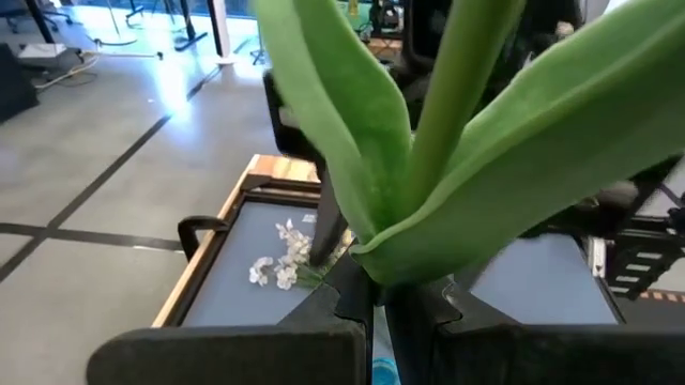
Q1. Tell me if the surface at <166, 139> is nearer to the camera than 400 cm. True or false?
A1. True.

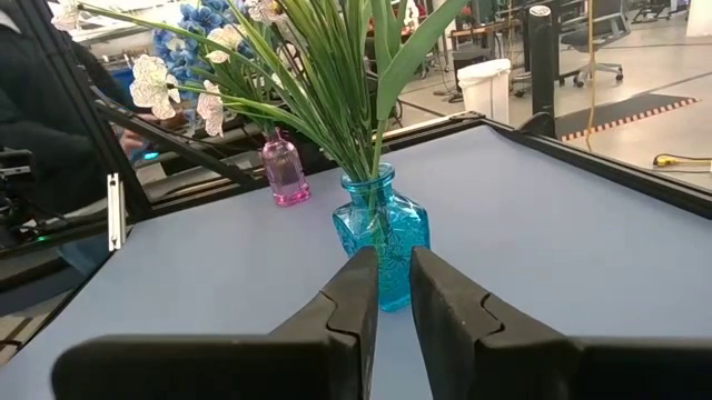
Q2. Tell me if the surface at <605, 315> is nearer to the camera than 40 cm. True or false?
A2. True.

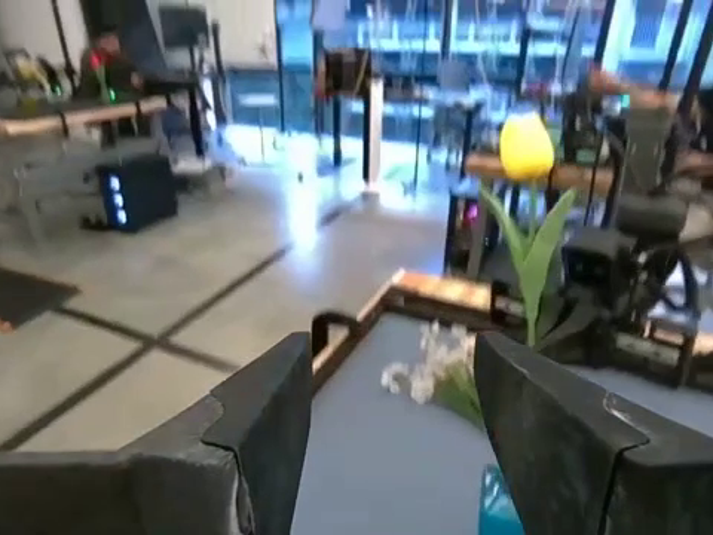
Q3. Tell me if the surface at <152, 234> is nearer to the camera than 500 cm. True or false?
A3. True.

